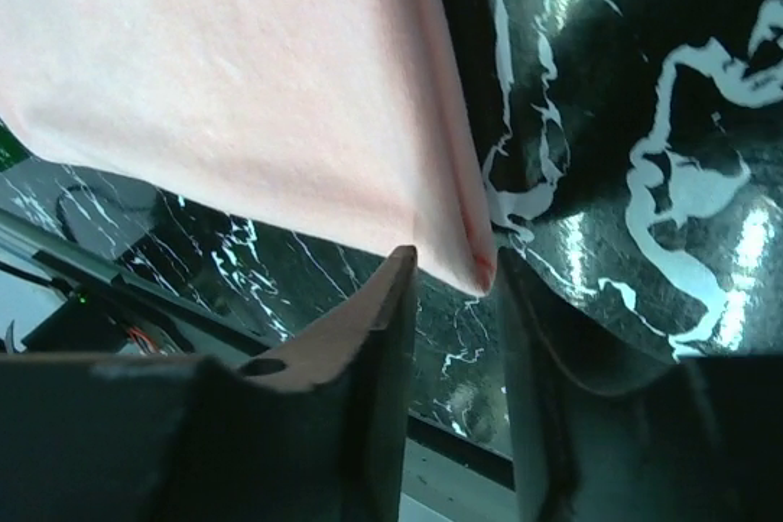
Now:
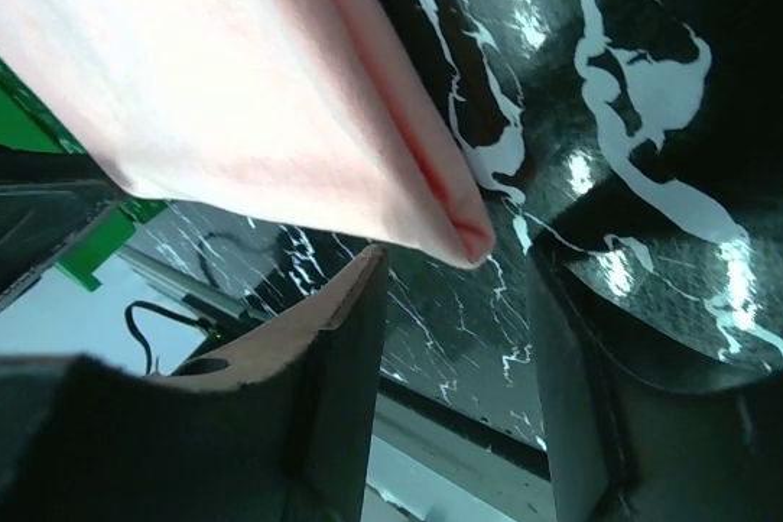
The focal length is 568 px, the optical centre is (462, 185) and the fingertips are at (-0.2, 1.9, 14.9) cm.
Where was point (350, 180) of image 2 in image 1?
[368, 201]
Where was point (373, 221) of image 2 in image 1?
[383, 242]
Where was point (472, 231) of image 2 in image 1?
[486, 264]
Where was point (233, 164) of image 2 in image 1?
[218, 160]
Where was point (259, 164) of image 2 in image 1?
[254, 166]
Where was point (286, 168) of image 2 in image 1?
[289, 176]
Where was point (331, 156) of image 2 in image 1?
[351, 177]
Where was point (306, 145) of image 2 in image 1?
[324, 161]
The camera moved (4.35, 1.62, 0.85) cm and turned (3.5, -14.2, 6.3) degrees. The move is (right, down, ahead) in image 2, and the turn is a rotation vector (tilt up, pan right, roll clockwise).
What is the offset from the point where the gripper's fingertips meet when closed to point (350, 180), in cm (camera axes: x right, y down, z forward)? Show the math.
In image 1: (368, 201)
Lens distortion: small
With the camera's turn undone = (368, 201) rotated by (-3.5, 14.2, -6.3) degrees = (514, 238)
Disparity in x = 514 - 350 = 164 px
Pixels from centre = 514 - 462 = 52 px
Depth = (focal length × move right - pixels from centre × move ahead) / disparity = (568 × 4.35 - 52 × 0.85) / 164 = (2470.8 - 44.2) / 164 = 2426.6 / 164 = 14.8 cm
Right of the camera = (x - centre x) × depth / focal length = (350 - 462) × 14.8 / 568 = -2.9 cm
Down from the camera = (y - centre y) × depth / focal length = (180 - 185) × 14.8 / 568 = -0.1 cm
Offset = (right, down, depth) - fingertips = (-2.9, -0.1, 14.8) - (-0.2, 1.9, 14.9) = (-2.7, -2.0, -0.1) cm
Between the fingers? no
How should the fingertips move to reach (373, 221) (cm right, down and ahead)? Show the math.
In image 1: (383, 242)
Lens distortion: small
With the camera's turn undone = (383, 242) rotated by (-3.5, 14.2, -6.3) degrees = (533, 278)
Disparity in x = 533 - 373 = 160 px
Pixels from centre = 533 - 462 = 71 px
Depth = (focal length × move right - pixels from centre × move ahead) / disparity = (568 × 4.35 - 71 × 0.85) / 160 = (2470.8 - 60.35) / 160 = 2410.45 / 160 = 15.1 cm
Right of the camera = (x - centre x) × depth / focal length = (373 - 462) × 15.1 / 568 = -2.4 cm
Down from the camera = (y - centre y) × depth / focal length = (221 - 185) × 15.1 / 568 = 1.0 cm
Offset = (right, down, depth) - fingertips = (-2.4, 1.0, 15.1) - (-0.2, 1.9, 14.9) = (-2.2, -0.9, 0.2) cm
Between the fingers? maybe
